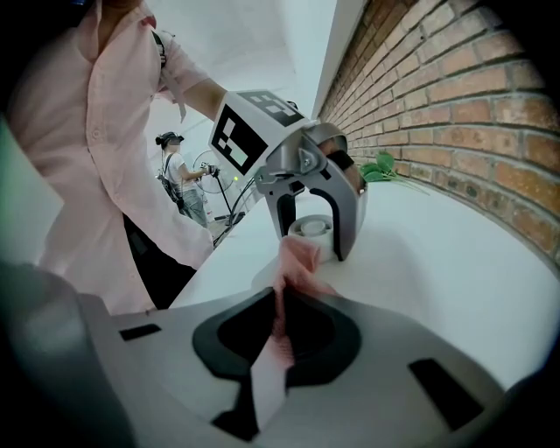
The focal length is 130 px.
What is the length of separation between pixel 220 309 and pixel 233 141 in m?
0.181

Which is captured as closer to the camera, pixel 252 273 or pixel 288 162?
pixel 288 162

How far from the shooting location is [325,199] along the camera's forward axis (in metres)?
0.123

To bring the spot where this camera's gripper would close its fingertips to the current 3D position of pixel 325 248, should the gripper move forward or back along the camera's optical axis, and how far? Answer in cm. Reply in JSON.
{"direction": "forward", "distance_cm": 4.4}

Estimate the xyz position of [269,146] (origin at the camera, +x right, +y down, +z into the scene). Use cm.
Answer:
(-0.8, -5.8, 9.5)

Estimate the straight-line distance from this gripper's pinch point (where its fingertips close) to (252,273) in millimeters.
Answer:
75

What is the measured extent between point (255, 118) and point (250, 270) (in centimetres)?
17.7

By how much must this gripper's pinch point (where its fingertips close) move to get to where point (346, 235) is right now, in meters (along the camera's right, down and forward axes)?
(0.076, -0.037, 0.020)

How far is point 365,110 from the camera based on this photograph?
1.677 ft

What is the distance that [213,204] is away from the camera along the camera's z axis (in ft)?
9.151

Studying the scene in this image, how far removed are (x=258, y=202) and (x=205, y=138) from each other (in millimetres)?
2841

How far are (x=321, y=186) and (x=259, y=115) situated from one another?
80mm

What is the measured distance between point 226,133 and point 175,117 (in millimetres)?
3870

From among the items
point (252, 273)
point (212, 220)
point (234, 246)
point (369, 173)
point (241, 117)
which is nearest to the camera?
point (241, 117)

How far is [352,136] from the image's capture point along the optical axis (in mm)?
788

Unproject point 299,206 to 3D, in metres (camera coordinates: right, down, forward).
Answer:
(0.058, -0.041, 0.373)

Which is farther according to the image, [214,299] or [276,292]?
[214,299]

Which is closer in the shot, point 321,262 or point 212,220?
point 321,262

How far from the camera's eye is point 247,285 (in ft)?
0.503

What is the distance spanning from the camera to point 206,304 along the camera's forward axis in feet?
0.451

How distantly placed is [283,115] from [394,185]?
1.519 ft

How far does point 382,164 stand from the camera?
1.227 ft

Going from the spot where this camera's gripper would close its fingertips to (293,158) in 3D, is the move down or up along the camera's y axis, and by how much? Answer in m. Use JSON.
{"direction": "up", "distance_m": 0.103}

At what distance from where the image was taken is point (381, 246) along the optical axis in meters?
0.159

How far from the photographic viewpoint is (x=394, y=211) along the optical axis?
22.6 centimetres

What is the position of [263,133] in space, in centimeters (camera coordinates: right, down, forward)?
(-1.2, -6.6, 8.9)

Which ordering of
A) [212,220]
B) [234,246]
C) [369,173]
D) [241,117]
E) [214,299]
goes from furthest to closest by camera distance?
[212,220] > [369,173] > [234,246] > [214,299] > [241,117]
